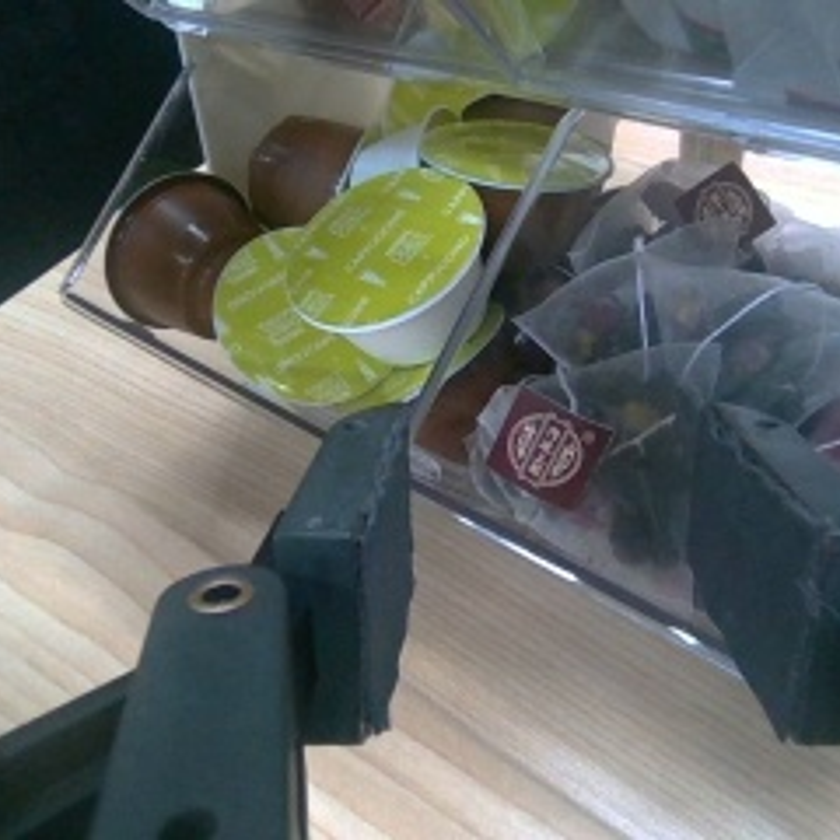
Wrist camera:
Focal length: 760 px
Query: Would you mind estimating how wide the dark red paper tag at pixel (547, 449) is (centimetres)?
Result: I'd estimate 2.0 cm.
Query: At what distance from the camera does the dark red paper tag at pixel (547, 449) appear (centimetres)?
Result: 14.9 cm, roughly.
